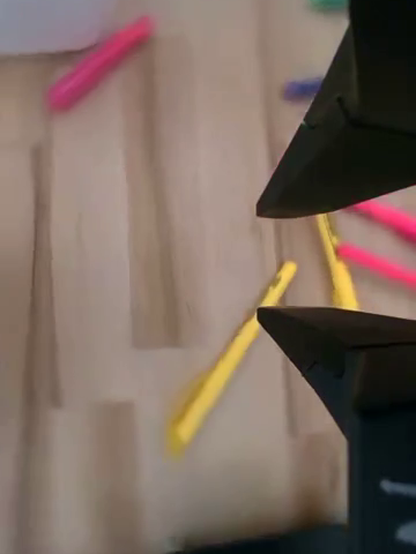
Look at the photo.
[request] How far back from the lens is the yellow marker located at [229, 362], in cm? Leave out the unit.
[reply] 22.1
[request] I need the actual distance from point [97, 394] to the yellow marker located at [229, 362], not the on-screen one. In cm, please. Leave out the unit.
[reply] 7.8
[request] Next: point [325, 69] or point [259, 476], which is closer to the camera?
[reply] point [259, 476]
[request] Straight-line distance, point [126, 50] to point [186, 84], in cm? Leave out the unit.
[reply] 4.2
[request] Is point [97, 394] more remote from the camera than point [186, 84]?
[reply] No
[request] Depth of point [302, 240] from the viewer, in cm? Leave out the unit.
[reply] 24.8
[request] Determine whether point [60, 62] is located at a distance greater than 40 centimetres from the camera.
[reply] No
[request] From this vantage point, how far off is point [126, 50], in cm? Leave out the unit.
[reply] 24.2
